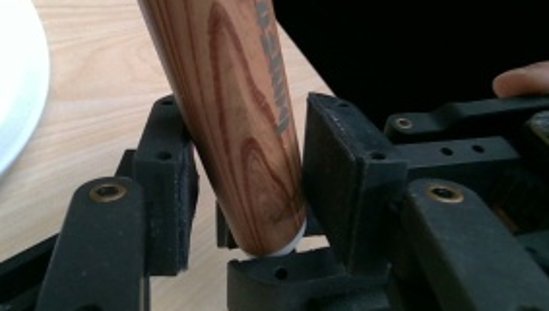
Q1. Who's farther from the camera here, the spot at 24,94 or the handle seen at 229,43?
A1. the spot at 24,94

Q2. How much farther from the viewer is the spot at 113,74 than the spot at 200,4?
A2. ~0.165 m

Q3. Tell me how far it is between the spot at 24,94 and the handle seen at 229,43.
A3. ~0.143 m

